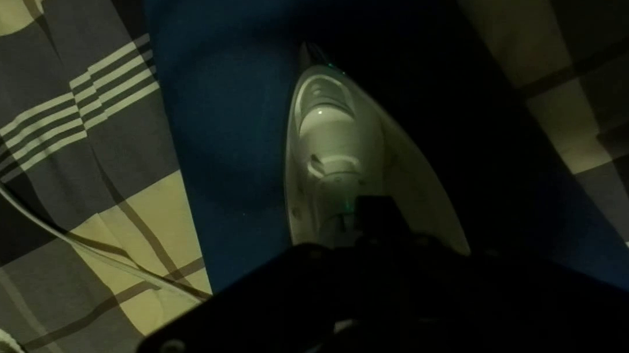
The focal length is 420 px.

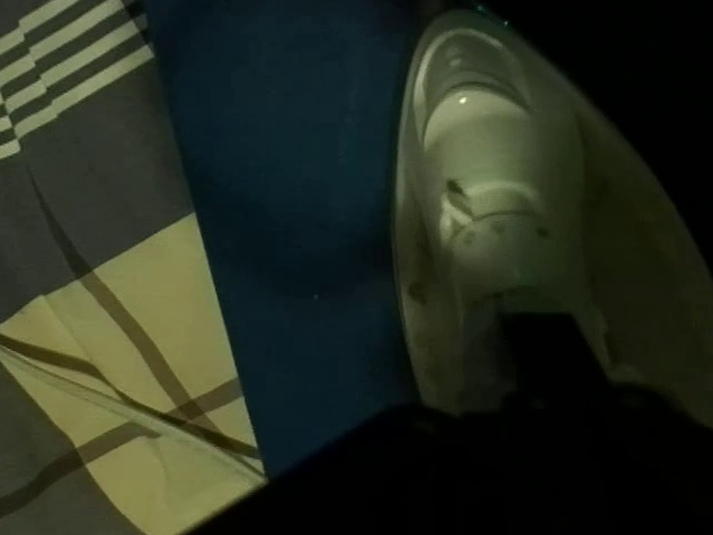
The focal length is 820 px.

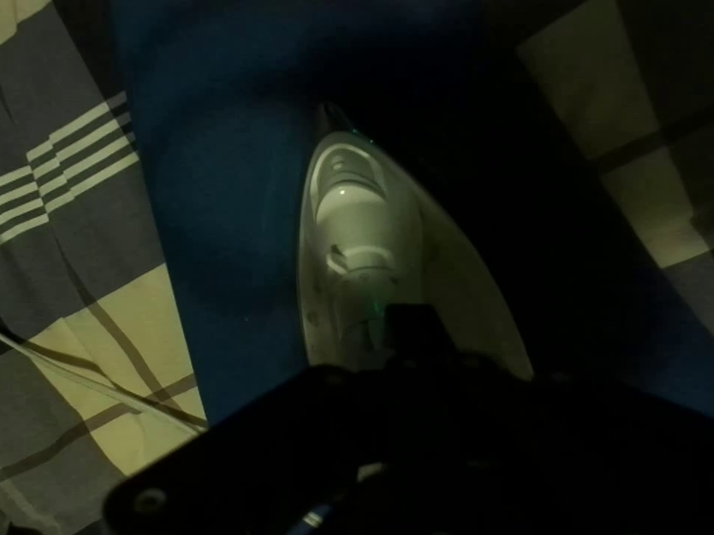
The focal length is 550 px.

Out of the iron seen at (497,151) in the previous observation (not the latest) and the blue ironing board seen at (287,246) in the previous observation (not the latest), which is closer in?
the iron
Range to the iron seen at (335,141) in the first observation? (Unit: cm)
about 20.8 centimetres
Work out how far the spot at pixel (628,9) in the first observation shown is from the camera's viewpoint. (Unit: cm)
about 26.5 centimetres
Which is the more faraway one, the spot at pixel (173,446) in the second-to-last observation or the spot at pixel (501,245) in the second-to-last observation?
the spot at pixel (173,446) in the second-to-last observation
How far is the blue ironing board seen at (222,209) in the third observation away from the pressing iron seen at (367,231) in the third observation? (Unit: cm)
about 12.3 centimetres
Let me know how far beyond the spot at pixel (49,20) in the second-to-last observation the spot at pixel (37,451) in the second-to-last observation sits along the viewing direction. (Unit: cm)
about 8.5 centimetres
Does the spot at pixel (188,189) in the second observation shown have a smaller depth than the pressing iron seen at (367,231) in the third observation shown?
no
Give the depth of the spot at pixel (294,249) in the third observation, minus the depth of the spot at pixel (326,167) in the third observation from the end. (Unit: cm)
11.1 centimetres
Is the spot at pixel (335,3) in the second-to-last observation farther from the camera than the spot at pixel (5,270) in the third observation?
no
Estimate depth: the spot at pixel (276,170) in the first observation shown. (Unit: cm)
about 31.0 centimetres
